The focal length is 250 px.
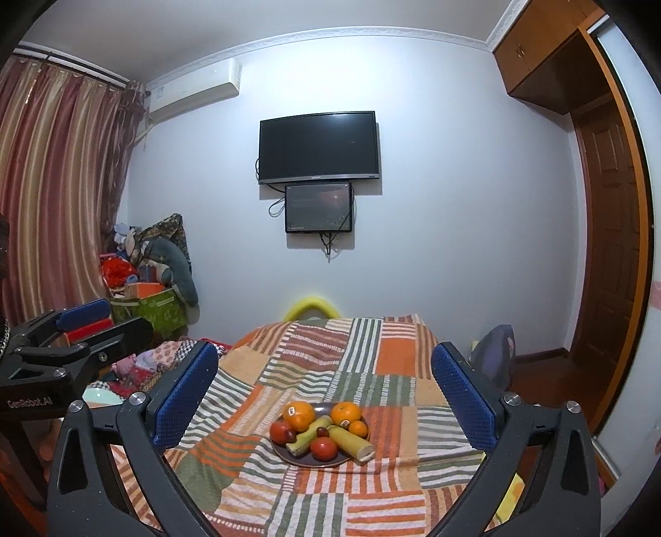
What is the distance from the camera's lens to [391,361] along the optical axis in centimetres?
70.3

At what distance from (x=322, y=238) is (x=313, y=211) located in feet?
0.603

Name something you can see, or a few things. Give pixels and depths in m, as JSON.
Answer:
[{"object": "fruit", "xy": [320, 430], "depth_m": 0.415}, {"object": "whole plate", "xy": [289, 457], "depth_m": 0.379}]

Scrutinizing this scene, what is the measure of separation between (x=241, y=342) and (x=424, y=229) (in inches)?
47.32

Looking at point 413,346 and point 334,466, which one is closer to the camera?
point 334,466

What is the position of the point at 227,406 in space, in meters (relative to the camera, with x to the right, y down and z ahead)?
(-0.235, 0.324, 0.531)

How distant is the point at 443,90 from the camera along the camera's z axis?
1266mm

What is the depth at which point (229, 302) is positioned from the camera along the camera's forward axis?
5.641ft

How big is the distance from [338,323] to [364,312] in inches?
28.72

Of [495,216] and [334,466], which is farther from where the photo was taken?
[495,216]

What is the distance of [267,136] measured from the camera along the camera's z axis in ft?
4.680

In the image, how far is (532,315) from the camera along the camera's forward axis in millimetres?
1411

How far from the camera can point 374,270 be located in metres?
1.542

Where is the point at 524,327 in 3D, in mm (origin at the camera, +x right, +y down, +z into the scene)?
(1497, 401, 1435)

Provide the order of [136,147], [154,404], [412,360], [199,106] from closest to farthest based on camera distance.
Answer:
[154,404], [412,360], [199,106], [136,147]

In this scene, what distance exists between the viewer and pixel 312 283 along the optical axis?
161.1 cm

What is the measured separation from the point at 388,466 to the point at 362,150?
1477mm

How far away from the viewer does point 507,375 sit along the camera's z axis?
1.167 metres
